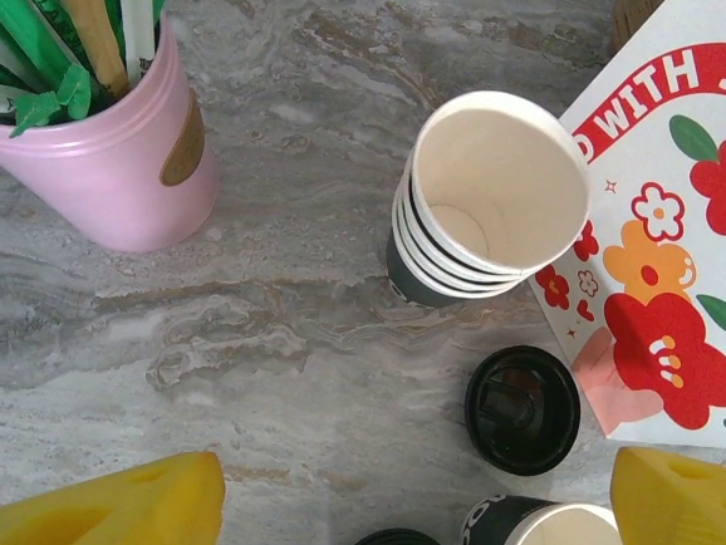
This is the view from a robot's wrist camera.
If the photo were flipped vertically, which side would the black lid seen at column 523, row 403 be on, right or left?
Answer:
Right.
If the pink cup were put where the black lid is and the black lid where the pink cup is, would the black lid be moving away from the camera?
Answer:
No.
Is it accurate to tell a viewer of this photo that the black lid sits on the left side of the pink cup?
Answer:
No.
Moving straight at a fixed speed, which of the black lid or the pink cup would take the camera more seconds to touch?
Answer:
The black lid.
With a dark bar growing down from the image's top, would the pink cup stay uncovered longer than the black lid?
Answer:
No.
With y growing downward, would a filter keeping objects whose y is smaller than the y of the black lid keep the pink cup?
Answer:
Yes.
